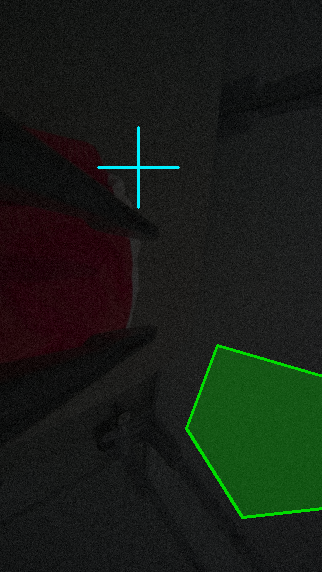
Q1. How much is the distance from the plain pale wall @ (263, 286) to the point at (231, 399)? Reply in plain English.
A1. About 308 mm.

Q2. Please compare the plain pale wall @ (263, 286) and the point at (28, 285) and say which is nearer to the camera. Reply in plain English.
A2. The nearer one is the point at (28, 285).

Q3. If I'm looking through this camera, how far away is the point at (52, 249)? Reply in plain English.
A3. 142 mm or so.

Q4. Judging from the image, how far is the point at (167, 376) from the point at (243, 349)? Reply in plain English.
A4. It comes to 347 mm.

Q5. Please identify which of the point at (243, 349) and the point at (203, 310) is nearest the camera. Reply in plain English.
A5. The point at (243, 349) is in front.

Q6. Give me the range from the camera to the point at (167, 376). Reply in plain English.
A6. Roughly 772 mm from the viewpoint.

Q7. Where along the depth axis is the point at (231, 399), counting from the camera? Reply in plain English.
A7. It's 559 mm away.

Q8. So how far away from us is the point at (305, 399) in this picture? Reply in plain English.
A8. Close to 424 mm.

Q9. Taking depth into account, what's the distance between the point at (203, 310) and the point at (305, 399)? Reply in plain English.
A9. About 299 mm, straight-line.

